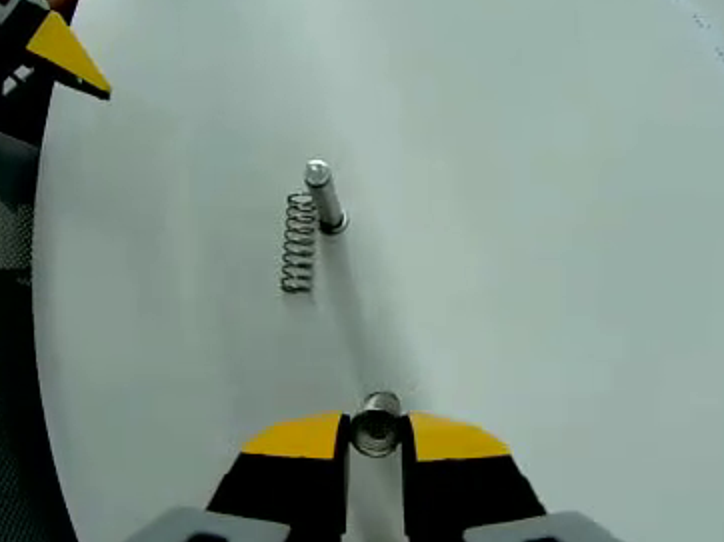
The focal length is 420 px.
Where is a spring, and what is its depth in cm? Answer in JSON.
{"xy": [301, 213], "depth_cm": 22.3}
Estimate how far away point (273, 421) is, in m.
0.186
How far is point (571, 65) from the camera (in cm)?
26.2
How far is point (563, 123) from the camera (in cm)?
24.4
